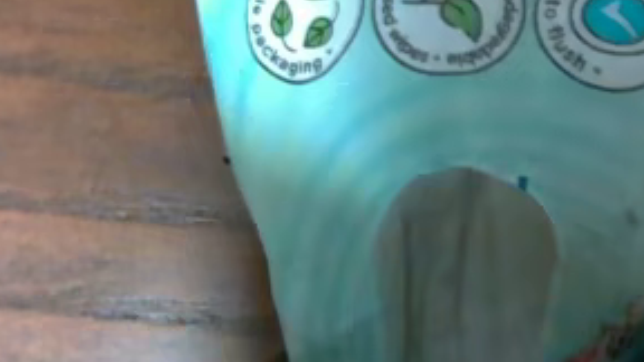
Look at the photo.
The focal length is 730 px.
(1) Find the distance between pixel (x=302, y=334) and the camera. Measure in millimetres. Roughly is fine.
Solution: Approx. 87 millimetres
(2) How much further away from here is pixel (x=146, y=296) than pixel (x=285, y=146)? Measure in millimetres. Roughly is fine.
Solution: Approx. 23 millimetres
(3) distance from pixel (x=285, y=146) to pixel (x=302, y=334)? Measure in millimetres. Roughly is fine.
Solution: Approx. 22 millimetres
